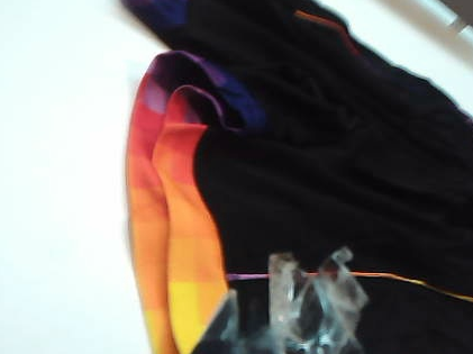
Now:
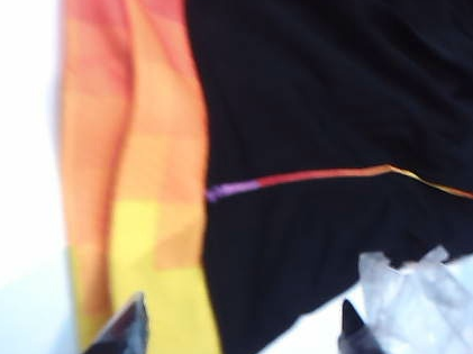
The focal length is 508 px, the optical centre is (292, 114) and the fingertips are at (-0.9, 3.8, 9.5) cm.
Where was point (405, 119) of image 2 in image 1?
[393, 238]
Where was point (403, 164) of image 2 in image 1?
[408, 273]
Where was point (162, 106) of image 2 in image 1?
[188, 225]
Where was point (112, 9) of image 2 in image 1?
[153, 179]
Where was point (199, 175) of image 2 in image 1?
[220, 266]
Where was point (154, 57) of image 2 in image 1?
[179, 200]
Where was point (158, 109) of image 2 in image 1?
[186, 227]
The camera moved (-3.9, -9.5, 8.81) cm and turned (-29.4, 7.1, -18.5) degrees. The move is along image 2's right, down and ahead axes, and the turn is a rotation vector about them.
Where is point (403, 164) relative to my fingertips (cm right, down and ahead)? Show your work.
Same point in image 1: (408, 273)
Lens distortion: small
Without the rotation = (408, 273) rotated by (29.4, -7.1, 18.5) degrees = (328, 27)
Shift in y = 27 - 164 = -137 px
Pixels from centre = 27 - 114 = -87 px
Depth = (focal length · move down - pixels from centre · move ahead) / shift = (508 · (-9.5) - (-87) · 8.81) / (-137) = (-4826 - (-766.47)) / (-137) = -4059.53 / (-137) = 29.6 cm
Right of the camera = (x - centre x) · depth / focal length = (403 - 292) · 29.6 / 508 = 6.5 cm
Down from the camera = (y - centre y) · depth / focal length = (164 - 114) · 29.6 / 508 = 2.9 cm
Offset = (right, down, depth) - fingertips = (6.5, 2.9, 29.6) - (-0.9, 3.8, 9.5) = (7.4, -0.9, 20.1) cm
Is that point where the fingertips would close? no
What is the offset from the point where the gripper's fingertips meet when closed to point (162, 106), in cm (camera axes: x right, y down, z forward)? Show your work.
Same point in image 1: (188, 225)
Lens distortion: small
Without the rotation = (188, 225) rotated by (29.4, -7.1, 18.5) degrees = (126, -93)
Shift in y = -93 - 106 = -199 px
Pixels from centre = -93 - 114 = -207 px
Depth = (focal length · move down - pixels from centre · move ahead) / shift = (508 · (-9.5) - (-207) · 8.81) / (-199) = (-4826 - (-1823.67)) / (-199) = -3002.33 / (-199) = 15.1 cm
Right of the camera = (x - centre x) · depth / focal length = (162 - 292) · 15.1 / 508 = -3.9 cm
Down from the camera = (y - centre y) · depth / focal length = (106 - 114) · 15.1 / 508 = -0.2 cm
Offset = (right, down, depth) - fingertips = (-3.9, -0.2, 15.1) - (-0.9, 3.8, 9.5) = (-3.0, -4.0, 5.6) cm
Is that point where the fingertips would close? no
